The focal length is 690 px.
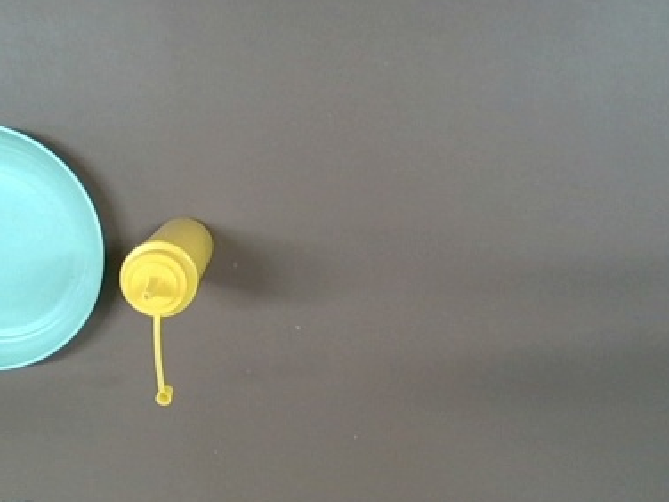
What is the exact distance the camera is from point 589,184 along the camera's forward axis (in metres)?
0.56

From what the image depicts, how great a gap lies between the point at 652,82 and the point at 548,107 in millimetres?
80

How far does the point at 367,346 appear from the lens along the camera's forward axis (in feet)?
1.88

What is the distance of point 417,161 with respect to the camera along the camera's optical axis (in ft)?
1.79

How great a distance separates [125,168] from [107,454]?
0.823 feet

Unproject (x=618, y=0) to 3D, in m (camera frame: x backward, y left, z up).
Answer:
(-0.531, -0.210, 0.186)

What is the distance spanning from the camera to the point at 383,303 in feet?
1.86

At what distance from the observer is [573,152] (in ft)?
1.81

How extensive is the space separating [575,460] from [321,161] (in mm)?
338

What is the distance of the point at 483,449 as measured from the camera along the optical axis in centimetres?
59.7

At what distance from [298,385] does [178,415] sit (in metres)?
0.11

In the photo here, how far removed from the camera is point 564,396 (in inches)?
23.24

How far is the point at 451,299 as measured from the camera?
0.57 m

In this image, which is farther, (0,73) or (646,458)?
(646,458)

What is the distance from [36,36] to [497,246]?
39.6cm

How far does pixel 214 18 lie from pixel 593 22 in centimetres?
28.5

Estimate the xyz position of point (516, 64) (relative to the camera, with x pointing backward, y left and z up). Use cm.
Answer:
(-53.7, -13.7, 14.1)

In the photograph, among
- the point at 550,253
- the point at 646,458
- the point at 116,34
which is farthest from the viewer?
the point at 646,458

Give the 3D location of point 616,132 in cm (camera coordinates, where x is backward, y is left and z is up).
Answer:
(-55.0, -21.7, 9.1)

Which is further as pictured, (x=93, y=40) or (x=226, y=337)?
(x=226, y=337)

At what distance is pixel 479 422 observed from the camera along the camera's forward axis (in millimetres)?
592

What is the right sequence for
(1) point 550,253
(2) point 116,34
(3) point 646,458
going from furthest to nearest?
(3) point 646,458, (1) point 550,253, (2) point 116,34

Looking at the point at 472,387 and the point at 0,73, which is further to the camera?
the point at 472,387
